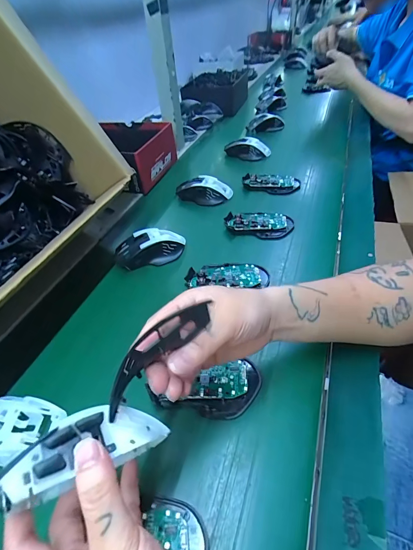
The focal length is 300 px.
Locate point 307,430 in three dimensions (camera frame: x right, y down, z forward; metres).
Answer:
(0.099, 0.152, 0.295)

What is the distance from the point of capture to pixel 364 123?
2.842ft

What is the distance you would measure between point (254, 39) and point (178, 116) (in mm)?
1267

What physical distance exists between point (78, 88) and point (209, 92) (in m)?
0.45

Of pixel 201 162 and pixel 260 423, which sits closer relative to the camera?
pixel 260 423

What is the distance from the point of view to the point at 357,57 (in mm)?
1199

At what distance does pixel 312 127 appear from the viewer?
1030 millimetres

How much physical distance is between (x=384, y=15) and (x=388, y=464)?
120.9 cm

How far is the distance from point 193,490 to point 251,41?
6.781 feet

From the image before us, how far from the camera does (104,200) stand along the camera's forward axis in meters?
0.44

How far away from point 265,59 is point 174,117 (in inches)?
48.26

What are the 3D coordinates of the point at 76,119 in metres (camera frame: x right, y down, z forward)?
(-0.181, -0.217, 0.422)

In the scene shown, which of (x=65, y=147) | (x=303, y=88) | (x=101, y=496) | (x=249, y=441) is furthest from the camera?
(x=303, y=88)

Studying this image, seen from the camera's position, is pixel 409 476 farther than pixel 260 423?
Yes

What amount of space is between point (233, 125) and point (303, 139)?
0.821 feet

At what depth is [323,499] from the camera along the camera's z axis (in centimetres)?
25.0

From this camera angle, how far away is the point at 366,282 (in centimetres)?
31.3

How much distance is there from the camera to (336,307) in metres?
0.30

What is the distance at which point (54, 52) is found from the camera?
35.92 inches

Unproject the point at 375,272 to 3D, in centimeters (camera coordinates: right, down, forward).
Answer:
(18.2, -0.3, 32.4)

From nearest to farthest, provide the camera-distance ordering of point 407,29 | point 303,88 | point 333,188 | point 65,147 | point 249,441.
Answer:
point 249,441 < point 65,147 < point 333,188 < point 407,29 < point 303,88

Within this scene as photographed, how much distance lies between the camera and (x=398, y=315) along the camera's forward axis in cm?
30.5

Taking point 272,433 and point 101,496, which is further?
point 272,433
